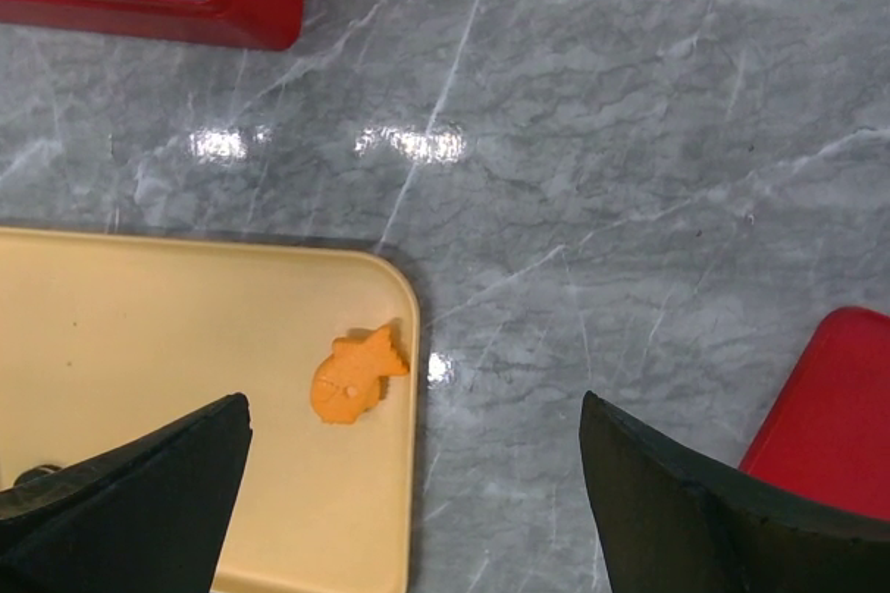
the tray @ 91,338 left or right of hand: Left
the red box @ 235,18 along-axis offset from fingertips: 18 cm
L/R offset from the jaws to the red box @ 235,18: Left 8 cm
